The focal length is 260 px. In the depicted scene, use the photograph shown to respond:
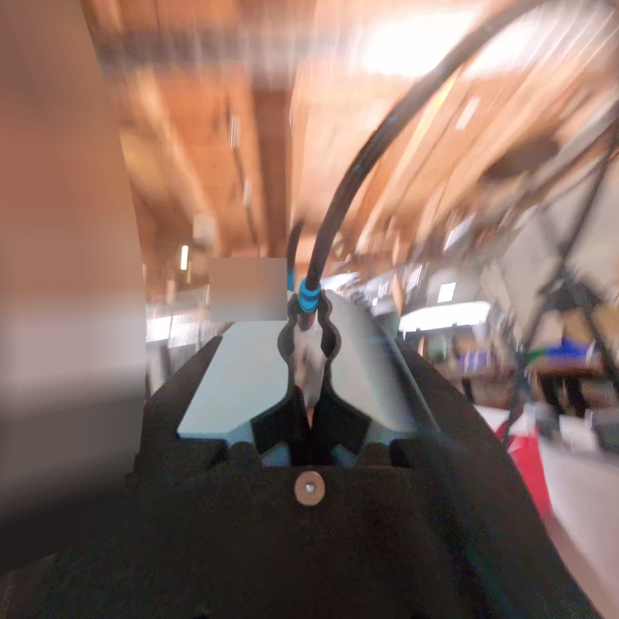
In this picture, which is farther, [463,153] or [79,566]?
[463,153]

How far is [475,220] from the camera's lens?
392.3 cm

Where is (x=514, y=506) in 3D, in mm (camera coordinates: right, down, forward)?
(40, 39, 51)

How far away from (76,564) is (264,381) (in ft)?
0.155

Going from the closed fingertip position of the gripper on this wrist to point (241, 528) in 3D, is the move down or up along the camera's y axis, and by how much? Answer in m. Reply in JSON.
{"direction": "down", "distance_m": 0.046}

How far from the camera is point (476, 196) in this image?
3.847 m

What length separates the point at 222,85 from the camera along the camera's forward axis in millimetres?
2251

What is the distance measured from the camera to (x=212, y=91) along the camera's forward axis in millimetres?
2277

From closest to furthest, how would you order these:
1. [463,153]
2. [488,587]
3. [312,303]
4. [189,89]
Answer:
[488,587] < [312,303] < [189,89] < [463,153]

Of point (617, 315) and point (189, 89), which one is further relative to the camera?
point (189, 89)

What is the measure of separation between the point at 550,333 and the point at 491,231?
6.676ft

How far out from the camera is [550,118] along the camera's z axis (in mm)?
2972

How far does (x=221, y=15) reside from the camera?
150.2 cm

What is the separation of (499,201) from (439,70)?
13.337 ft

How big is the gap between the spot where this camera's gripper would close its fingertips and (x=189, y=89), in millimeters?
2985

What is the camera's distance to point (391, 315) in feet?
14.696

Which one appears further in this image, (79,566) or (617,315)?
(617,315)

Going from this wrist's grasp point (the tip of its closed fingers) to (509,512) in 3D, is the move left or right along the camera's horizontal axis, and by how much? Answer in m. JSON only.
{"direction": "right", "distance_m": 0.039}

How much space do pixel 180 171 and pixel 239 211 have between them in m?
1.366

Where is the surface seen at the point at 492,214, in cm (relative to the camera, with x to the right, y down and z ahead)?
(263.8, -136.4, 374.5)

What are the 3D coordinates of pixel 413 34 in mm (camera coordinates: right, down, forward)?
(591, -1566, 1480)

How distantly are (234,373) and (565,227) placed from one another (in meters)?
6.010

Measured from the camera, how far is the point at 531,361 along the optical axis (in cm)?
210.7

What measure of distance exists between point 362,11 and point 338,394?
2.120 meters

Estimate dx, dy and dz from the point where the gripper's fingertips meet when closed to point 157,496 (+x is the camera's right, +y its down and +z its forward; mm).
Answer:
(-29, 44, -95)

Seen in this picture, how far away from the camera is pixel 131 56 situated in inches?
52.12

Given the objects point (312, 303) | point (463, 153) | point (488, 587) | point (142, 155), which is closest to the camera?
point (488, 587)
